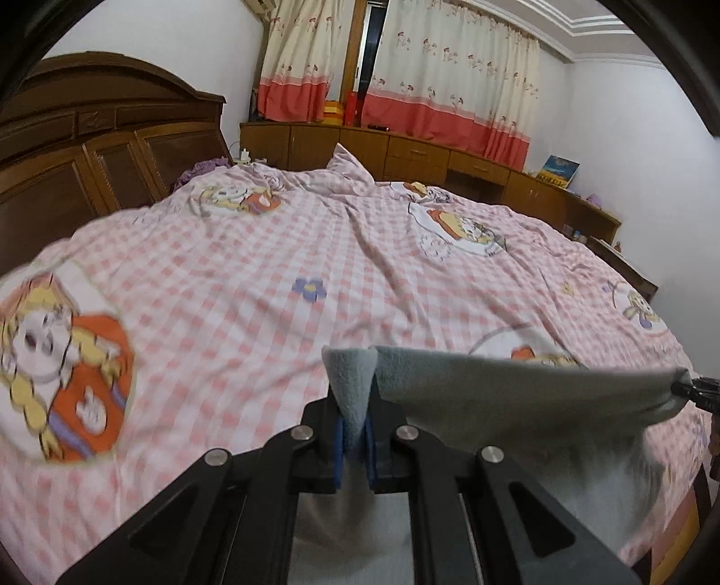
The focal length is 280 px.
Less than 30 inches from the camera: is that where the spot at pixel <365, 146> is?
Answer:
no
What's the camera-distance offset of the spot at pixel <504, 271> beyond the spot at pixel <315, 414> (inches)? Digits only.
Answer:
19.2
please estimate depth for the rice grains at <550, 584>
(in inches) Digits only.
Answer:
not in frame
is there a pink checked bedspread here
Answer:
yes
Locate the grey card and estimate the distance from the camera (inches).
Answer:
no grey card in view
